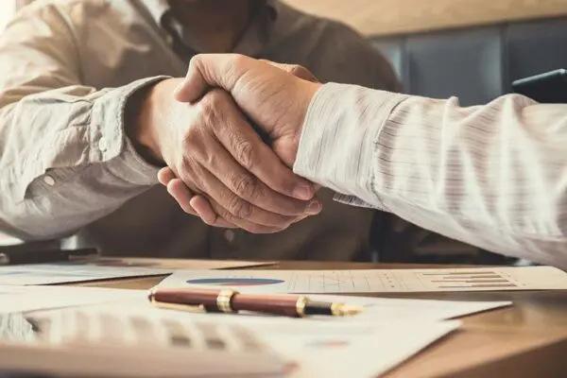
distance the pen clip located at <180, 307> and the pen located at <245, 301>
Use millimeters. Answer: 53 millimeters
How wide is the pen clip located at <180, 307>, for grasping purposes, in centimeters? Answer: 0.5 centimeters
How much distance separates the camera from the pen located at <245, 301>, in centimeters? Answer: 80.8 centimeters
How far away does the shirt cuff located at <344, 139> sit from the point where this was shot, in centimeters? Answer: 92.9 centimeters
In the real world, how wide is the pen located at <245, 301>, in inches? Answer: 0.4 inches
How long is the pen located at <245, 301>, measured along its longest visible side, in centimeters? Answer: 15.1 centimeters
